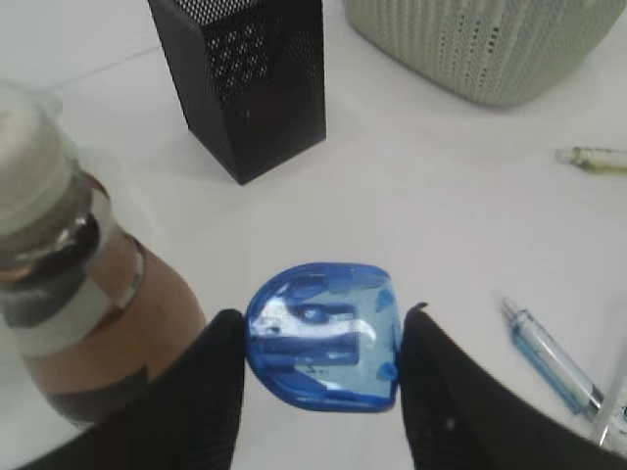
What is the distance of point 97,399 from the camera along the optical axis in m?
0.148

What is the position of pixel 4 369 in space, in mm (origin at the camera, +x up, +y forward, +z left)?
(-75, 242, 154)

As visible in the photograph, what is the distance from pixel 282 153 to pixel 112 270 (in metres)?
0.193

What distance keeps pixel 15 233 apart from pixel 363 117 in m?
0.271

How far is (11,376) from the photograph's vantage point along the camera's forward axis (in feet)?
0.787

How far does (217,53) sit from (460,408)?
0.684ft

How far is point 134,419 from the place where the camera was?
0.243ft

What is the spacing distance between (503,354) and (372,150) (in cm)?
15.2

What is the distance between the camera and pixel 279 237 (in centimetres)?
28.4

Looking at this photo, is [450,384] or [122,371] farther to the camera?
[122,371]

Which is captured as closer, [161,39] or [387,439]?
[387,439]

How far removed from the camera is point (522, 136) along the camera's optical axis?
0.328m

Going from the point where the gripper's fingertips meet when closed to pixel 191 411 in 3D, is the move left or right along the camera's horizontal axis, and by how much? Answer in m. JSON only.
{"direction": "left", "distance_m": 0.021}

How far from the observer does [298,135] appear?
1.019 feet

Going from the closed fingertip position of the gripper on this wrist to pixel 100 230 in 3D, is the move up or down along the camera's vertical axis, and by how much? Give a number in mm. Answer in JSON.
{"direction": "up", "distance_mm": 29}

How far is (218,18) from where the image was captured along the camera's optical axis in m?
0.233

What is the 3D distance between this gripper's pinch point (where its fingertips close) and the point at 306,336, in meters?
0.005

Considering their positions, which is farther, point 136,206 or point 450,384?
point 136,206

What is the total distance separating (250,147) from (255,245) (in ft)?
0.197

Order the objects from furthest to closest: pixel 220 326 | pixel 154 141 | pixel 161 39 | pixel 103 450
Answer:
pixel 154 141
pixel 161 39
pixel 220 326
pixel 103 450

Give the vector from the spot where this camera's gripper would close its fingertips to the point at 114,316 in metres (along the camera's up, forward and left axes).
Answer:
(0.004, 0.016, 0.059)

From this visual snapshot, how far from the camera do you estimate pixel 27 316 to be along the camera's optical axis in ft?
0.401

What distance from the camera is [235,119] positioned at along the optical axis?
0.272 meters

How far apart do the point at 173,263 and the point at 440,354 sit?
0.209 m

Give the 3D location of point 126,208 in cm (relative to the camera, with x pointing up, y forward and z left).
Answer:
(0.7, 30.2, 11.7)

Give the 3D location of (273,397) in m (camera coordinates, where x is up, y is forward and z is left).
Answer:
(-0.084, 0.229, 0.019)

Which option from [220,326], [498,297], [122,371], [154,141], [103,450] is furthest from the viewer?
[154,141]
